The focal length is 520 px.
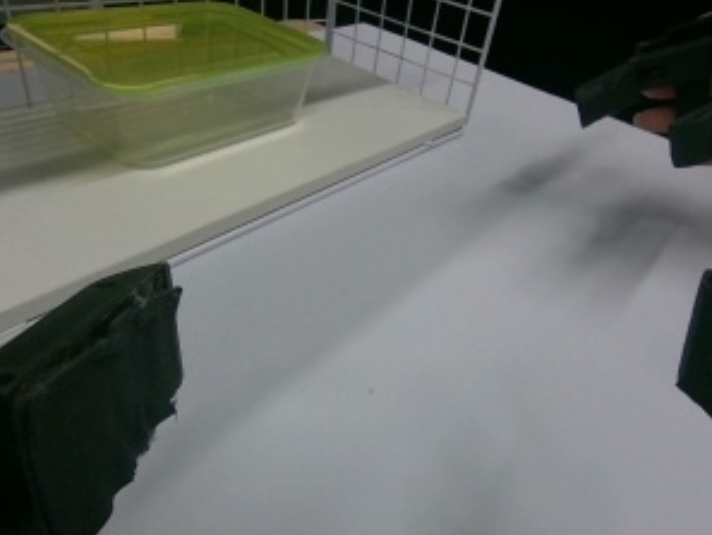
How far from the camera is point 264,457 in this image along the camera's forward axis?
177mm

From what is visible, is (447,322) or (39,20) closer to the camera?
(447,322)

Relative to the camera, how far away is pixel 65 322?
7.0 cm

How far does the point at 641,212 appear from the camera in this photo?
362 mm

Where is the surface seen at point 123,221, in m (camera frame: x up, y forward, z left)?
(0.021, 0.243, 0.106)

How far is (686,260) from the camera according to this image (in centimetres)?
31.8

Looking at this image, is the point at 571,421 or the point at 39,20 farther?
the point at 39,20

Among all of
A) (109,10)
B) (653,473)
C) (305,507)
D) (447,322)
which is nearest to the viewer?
(305,507)

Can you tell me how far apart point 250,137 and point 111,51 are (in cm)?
10.0

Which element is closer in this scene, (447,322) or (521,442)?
(521,442)

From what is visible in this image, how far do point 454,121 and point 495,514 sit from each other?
0.996 ft

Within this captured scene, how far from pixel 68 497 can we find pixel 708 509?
0.21 metres

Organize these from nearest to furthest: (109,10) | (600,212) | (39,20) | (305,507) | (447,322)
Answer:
1. (305,507)
2. (447,322)
3. (39,20)
4. (109,10)
5. (600,212)

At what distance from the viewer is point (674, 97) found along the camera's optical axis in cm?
31.2

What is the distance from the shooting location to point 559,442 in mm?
197

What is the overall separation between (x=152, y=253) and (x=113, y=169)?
71 millimetres

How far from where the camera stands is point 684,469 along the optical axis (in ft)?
0.64

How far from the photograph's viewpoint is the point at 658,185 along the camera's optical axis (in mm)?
401

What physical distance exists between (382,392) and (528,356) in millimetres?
74

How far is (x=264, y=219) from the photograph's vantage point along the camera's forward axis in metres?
0.28

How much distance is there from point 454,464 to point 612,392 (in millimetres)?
87

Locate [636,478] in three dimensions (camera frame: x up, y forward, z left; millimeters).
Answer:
(-79, 189, -105)

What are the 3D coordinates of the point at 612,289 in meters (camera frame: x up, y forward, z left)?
(-0.012, 0.283, -0.143)
